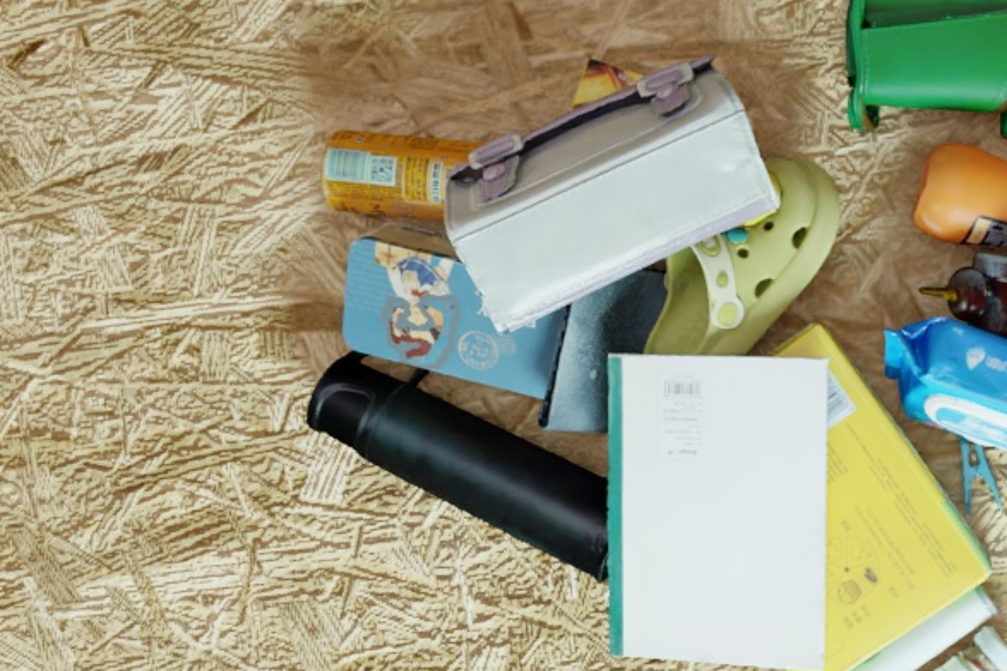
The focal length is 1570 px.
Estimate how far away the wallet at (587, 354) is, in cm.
108.4
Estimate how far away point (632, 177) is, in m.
0.961
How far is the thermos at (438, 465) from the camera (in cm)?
112.3
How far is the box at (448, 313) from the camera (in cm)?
110.7
